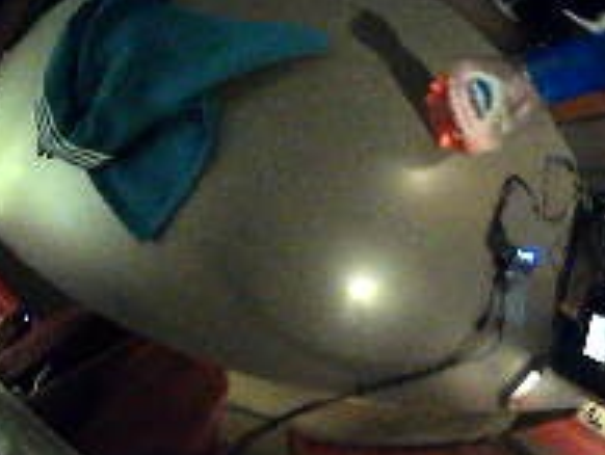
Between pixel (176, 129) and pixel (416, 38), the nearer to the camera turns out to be pixel (176, 129).
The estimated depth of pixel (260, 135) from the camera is 10.1 inches.
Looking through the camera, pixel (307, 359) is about 10.3 inches away.
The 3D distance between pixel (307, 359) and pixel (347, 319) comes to 2.6 inches.
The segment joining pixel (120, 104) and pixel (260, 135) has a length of 6.2 inches.
